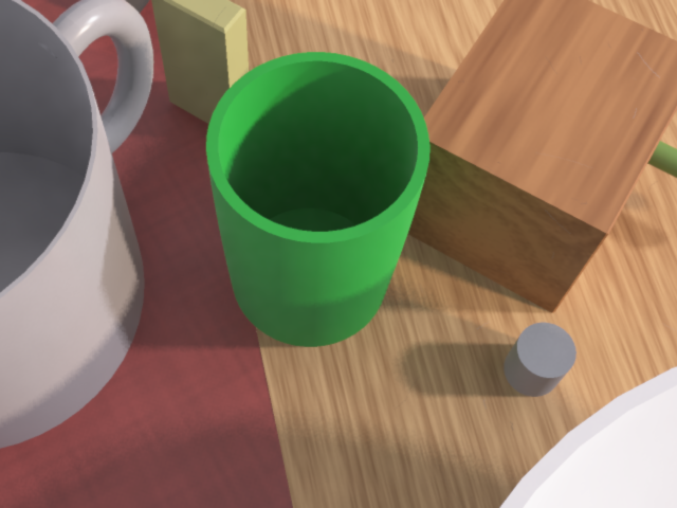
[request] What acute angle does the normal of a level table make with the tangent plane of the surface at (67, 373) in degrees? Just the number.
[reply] 0
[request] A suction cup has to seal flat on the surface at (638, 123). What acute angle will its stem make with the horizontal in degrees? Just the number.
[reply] 90
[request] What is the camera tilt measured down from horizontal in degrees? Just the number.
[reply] 64
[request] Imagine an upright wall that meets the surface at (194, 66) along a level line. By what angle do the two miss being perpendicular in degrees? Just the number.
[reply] 90
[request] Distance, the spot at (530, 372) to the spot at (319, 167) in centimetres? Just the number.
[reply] 7.9
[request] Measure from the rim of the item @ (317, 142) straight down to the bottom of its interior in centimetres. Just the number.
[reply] 7.0
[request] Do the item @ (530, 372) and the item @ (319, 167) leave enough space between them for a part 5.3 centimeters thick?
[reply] nope
